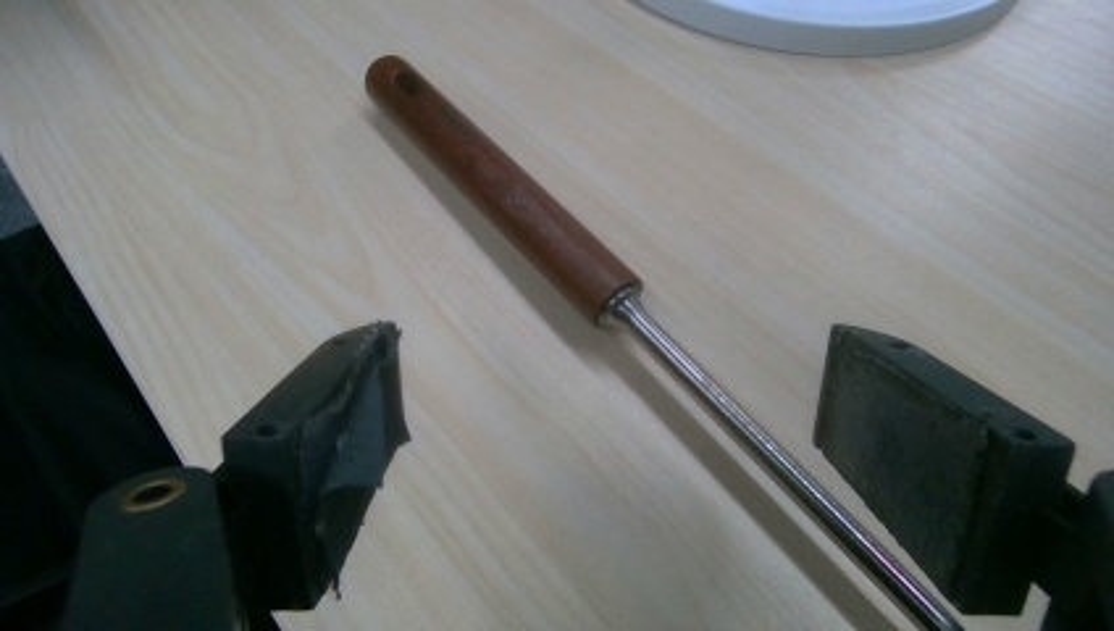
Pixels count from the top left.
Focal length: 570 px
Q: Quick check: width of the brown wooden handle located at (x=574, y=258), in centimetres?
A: 1.6 centimetres.
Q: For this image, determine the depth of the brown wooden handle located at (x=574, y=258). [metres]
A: 0.145 metres.
